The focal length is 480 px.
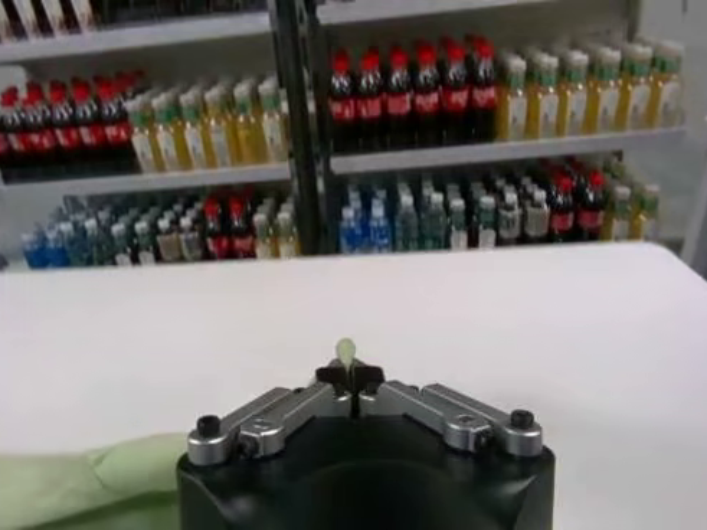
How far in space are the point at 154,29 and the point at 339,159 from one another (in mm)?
536

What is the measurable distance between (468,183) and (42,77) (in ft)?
4.541

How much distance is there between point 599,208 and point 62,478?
131.2 cm

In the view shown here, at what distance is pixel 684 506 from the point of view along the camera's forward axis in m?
0.281

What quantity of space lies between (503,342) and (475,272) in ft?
0.403

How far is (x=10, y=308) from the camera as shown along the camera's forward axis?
546mm

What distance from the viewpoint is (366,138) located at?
1.260 meters

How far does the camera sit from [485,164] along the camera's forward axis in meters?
1.467

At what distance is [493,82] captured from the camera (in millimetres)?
1187

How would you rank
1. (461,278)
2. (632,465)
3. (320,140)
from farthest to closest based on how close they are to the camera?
(320,140) > (461,278) > (632,465)

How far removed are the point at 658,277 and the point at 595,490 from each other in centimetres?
29.2

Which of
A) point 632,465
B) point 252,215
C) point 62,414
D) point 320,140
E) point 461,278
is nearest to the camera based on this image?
point 632,465

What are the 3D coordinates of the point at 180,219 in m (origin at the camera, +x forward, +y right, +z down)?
(1.433, -0.527, -0.137)

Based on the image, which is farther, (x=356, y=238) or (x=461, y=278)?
(x=356, y=238)

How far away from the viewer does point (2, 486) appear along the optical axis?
0.321 m

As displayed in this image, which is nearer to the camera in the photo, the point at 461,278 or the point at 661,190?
the point at 461,278

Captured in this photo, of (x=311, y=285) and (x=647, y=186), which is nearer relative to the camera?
(x=311, y=285)

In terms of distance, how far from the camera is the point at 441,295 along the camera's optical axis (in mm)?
498

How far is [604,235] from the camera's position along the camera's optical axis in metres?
1.315

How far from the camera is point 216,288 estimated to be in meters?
0.551

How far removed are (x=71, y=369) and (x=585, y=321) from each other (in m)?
0.481

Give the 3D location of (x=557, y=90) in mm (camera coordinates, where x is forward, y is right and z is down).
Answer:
(1182, 498, -427)

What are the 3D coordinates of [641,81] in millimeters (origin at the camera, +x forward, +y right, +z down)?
(1158, 685, -437)
